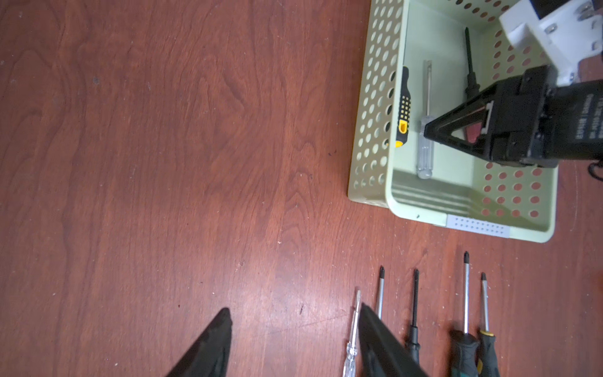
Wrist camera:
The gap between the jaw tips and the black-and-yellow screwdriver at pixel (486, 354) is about 13.6 inches.
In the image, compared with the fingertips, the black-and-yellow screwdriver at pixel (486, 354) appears lower.
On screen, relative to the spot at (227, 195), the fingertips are lower.
